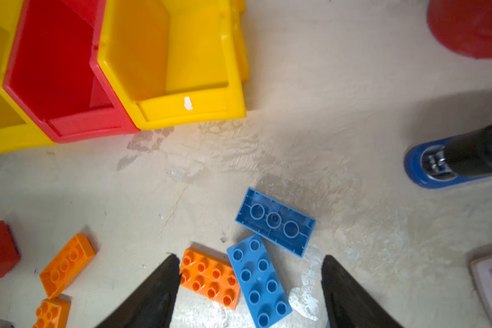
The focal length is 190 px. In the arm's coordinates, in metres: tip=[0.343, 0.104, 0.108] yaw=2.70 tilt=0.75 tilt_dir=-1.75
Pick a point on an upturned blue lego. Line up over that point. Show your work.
Upturned blue lego: pixel (275, 222)
Spot straight below the gripper: (271, 243)
Gap right in the image ≈ 0.006 m
Gap up in the image ≈ 0.020 m
Image right, in the arm's axes = (cos(yaw), sin(yaw)) = (cos(2.70), sin(2.70)) = (-0.904, 0.427)
Image up, in the arm's axes = (-sin(yaw), cos(yaw)) = (-0.427, -0.904)
Move = gap right * image right + gap up * image up = 0.006 * (-0.904, 0.427) + 0.020 * (-0.427, -0.904) = (-0.014, -0.016) m
Target = tip + move = (0.343, 0.104) + (-0.014, -0.016) = (0.329, 0.088) m
Length of the move = sqrt((-0.014)^2 + (-0.016)^2) = 0.021 m
Lined up to begin with (within 0.02 m)? 0.021 >= 0.02, so no
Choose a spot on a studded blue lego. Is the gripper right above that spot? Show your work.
Studded blue lego: pixel (259, 283)
Spot straight below the gripper: (271, 243)
Gap right in the image ≈ -0.008 m
Gap up in the image ≈ -0.027 m
Image right, in the arm's axes = (cos(yaw), sin(yaw)) = (cos(2.70), sin(2.70)) = (-0.904, 0.427)
Image up, in the arm's axes = (-sin(yaw), cos(yaw)) = (-0.427, -0.904)
Move = gap right * image right + gap up * image up = -0.008 * (-0.904, 0.427) + (-0.027) * (-0.427, -0.904) = (0.019, 0.021) m
Target = tip + move = (0.343, 0.104) + (0.019, 0.021) = (0.362, 0.125) m
Length of the move = sqrt(0.019^2 + 0.021^2) = 0.028 m
Lined up (within 0.02 m)? 0.028 >= 0.02, so no
